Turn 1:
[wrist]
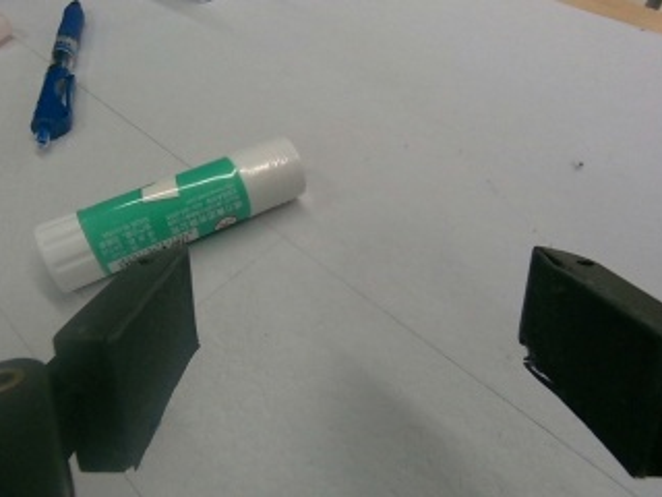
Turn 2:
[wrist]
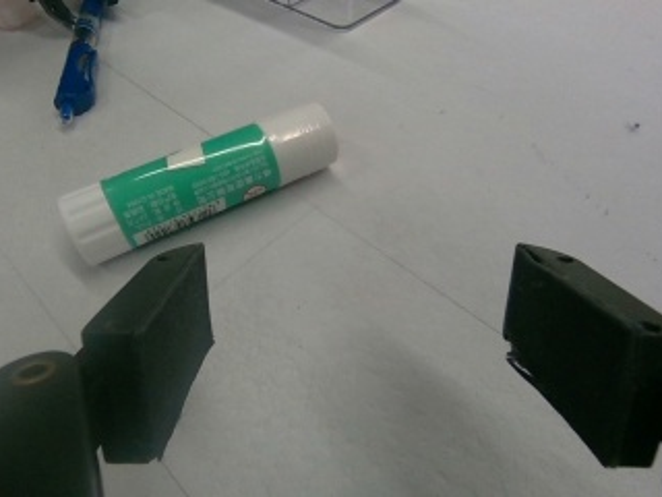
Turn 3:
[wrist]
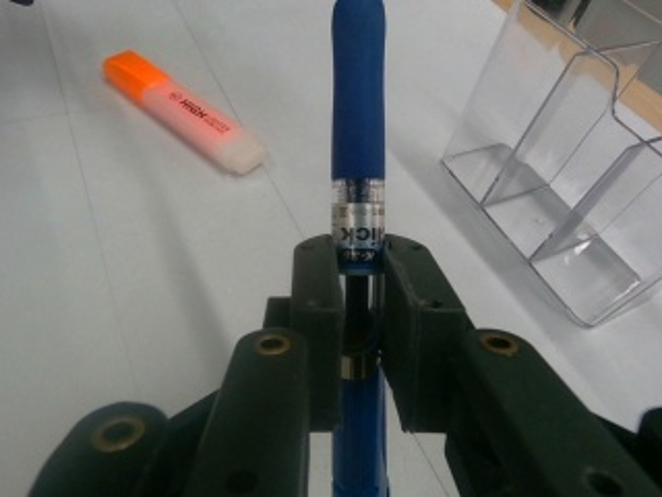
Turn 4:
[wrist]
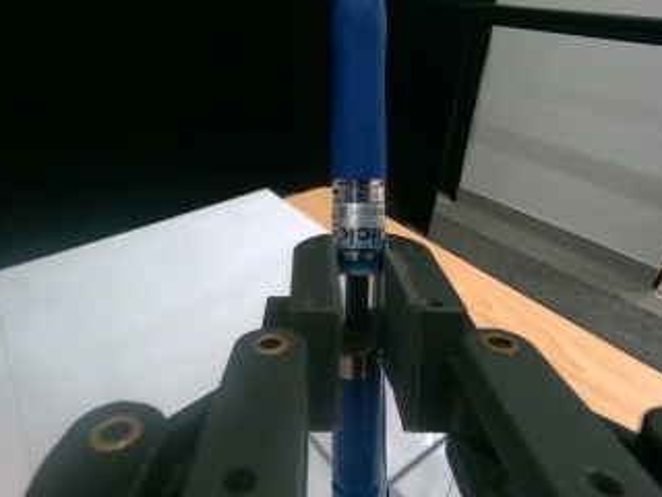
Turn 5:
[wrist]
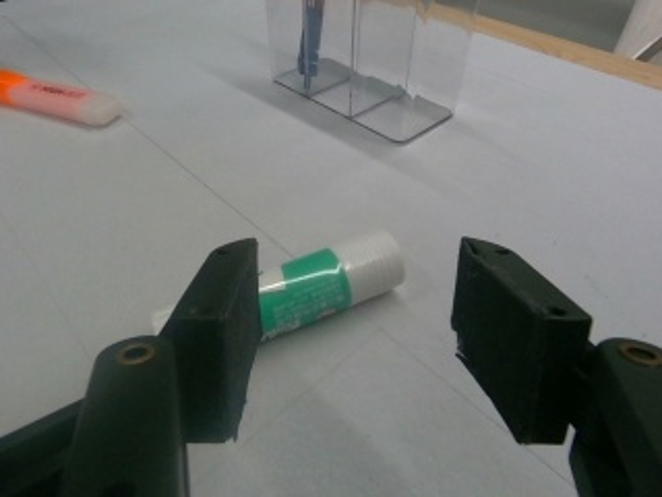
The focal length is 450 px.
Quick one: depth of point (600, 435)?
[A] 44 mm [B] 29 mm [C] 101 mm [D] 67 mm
[D]
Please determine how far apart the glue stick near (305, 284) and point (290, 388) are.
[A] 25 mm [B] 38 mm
[B]
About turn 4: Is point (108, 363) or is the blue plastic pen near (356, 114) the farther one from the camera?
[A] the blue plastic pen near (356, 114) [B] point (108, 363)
[B]
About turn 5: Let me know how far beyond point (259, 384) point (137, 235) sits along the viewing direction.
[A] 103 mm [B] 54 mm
[B]
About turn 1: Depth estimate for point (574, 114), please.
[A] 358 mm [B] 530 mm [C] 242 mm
[C]
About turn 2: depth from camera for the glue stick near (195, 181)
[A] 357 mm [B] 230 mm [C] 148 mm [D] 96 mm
[C]
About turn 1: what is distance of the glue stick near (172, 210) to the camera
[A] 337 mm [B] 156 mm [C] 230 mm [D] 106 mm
[B]
